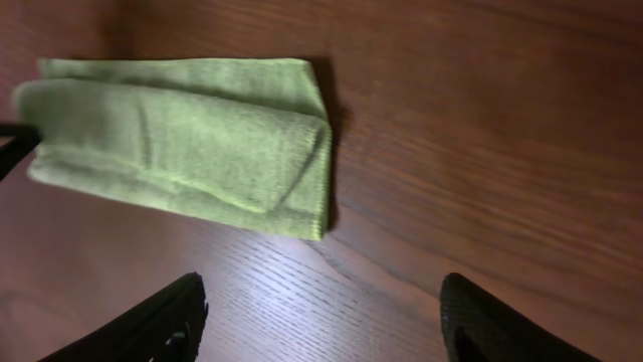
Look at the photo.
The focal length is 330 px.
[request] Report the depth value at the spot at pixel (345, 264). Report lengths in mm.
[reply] The spot at pixel (345, 264) sits about 232 millimetres away.
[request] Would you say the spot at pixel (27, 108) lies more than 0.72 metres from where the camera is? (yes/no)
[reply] no
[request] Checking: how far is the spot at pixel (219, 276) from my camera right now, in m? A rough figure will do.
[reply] Roughly 0.27 metres.
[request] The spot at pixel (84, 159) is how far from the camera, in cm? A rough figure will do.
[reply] The depth is 31 centimetres.
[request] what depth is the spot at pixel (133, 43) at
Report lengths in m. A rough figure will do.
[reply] I'd estimate 0.29 metres.
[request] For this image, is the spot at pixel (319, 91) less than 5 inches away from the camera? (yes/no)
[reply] no
